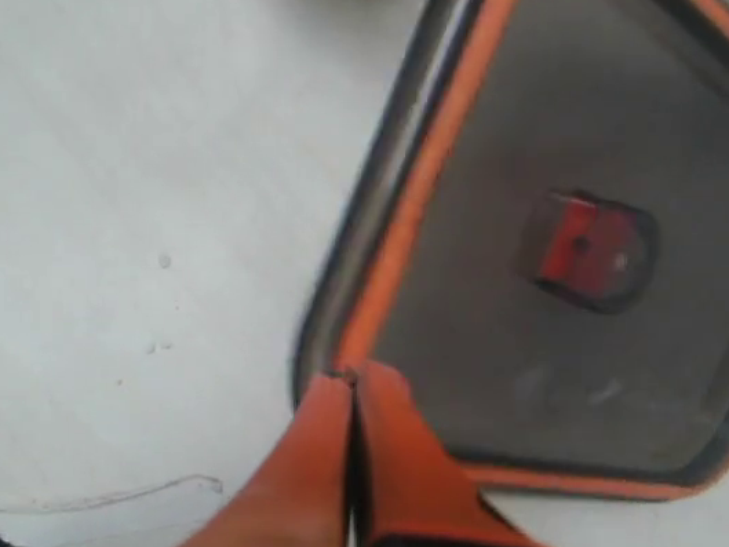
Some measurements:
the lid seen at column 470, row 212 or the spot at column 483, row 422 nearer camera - the lid seen at column 470, row 212
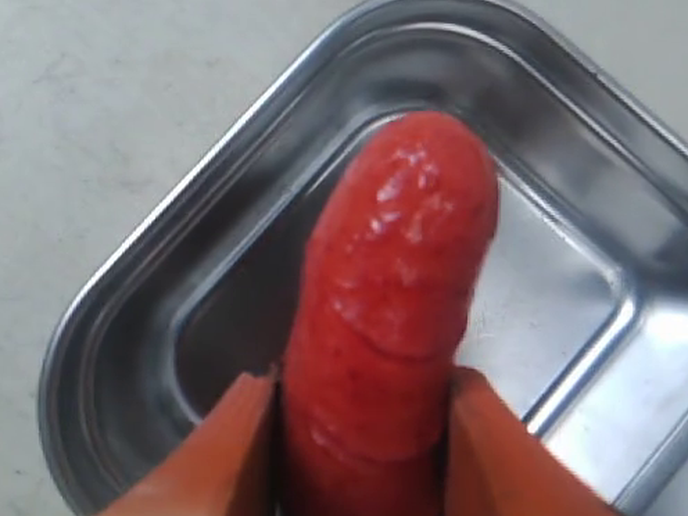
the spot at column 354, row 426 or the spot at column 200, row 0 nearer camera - the spot at column 354, row 426
